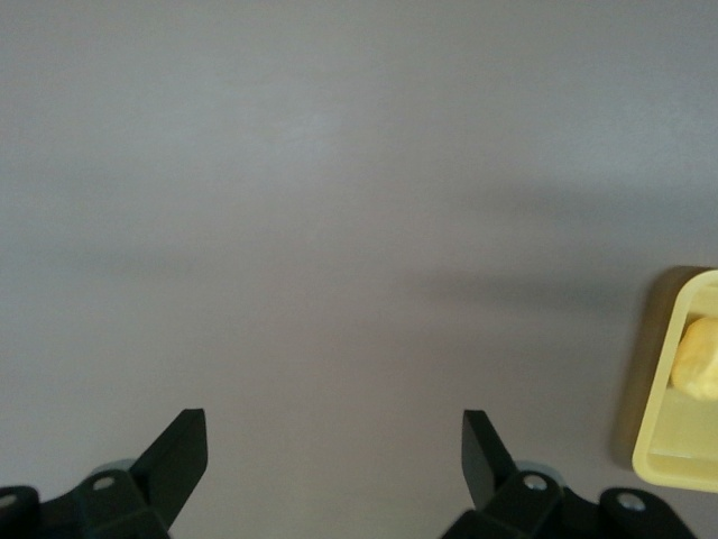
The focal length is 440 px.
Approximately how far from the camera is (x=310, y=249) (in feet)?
1.59

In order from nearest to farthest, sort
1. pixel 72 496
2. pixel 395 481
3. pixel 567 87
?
1. pixel 72 496
2. pixel 567 87
3. pixel 395 481

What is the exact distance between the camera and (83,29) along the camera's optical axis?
451mm

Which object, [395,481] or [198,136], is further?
[395,481]

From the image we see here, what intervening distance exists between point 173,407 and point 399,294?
32.8 centimetres

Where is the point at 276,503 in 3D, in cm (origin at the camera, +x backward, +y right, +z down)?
(-57.5, -11.4, 30.5)

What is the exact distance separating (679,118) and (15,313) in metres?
0.78

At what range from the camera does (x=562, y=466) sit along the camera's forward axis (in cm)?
51.4

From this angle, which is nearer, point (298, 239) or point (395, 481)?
point (298, 239)

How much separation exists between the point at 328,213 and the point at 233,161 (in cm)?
11.7

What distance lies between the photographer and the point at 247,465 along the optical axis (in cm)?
56.6

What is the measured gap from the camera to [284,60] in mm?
437

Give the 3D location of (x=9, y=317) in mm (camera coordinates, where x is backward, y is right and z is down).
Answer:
(-551, -451, 55)

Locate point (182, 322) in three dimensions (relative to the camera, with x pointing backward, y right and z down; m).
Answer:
(-0.525, -0.218, 0.059)

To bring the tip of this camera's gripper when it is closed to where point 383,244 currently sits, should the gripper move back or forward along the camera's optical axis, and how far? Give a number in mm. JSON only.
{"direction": "forward", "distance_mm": 310}

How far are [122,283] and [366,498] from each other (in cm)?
40.5

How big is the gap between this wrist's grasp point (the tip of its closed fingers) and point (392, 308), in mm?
330

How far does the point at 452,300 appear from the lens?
480mm

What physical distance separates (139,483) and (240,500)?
539mm

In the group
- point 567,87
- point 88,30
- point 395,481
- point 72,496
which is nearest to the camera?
point 72,496

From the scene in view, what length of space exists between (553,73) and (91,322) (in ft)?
1.95

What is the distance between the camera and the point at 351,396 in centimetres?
52.4

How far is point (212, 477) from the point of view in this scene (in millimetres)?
576

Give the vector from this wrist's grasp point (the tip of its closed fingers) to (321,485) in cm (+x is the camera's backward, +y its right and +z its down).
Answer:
(-39.6, -4.3, 21.1)

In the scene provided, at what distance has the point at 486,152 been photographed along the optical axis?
438 mm

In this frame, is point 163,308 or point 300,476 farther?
point 300,476

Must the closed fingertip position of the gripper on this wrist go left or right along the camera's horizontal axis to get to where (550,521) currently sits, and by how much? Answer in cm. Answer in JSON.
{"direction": "right", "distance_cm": 5.1}
